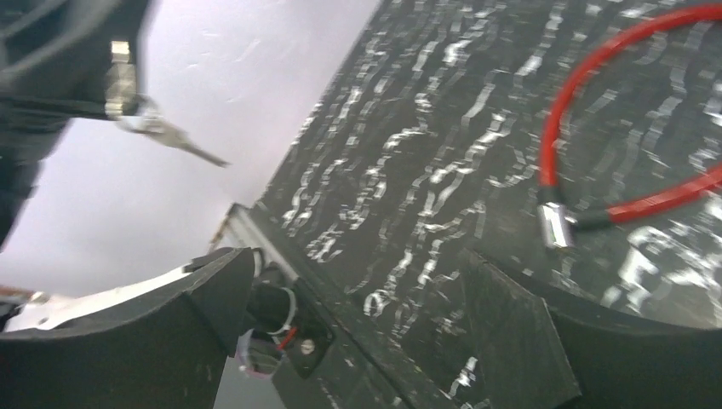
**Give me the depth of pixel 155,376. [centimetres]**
7.8 cm.

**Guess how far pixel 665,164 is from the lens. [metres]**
0.295 m.

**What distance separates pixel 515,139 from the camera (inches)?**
15.6 in.

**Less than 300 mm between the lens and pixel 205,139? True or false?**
False.

